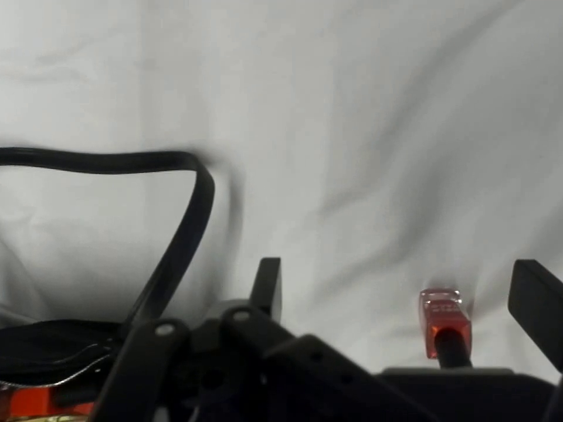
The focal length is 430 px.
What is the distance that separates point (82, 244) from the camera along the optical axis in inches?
13.50

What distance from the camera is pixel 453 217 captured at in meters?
0.28

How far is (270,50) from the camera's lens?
0.28m

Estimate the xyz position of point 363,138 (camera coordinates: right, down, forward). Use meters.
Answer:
(0.054, -0.047, 0.276)

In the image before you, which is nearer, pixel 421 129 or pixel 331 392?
pixel 331 392

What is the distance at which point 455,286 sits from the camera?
288 mm

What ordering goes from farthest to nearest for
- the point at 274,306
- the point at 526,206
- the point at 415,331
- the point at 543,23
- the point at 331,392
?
the point at 415,331 → the point at 526,206 → the point at 543,23 → the point at 274,306 → the point at 331,392

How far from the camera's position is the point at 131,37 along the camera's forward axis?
293 mm

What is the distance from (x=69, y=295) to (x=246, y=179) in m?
0.18

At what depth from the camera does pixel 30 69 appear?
0.31 metres

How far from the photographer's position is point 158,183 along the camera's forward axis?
31.7 centimetres

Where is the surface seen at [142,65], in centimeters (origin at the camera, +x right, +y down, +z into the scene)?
(-9.2, -9.7, 29.6)

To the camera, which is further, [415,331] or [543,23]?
[415,331]

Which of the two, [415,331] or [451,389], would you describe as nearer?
[451,389]

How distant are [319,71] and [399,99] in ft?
0.17

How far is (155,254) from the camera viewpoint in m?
0.33

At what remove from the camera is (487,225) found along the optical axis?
27.3 cm

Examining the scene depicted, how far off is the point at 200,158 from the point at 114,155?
0.06 metres

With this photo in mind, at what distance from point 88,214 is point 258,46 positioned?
0.584ft

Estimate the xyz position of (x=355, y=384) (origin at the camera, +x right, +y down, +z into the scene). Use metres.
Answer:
(0.014, 0.033, 0.082)

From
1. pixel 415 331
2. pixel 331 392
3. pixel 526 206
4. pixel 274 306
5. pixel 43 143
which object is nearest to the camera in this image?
pixel 331 392

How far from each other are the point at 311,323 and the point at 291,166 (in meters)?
0.12

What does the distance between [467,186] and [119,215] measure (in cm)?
24.8
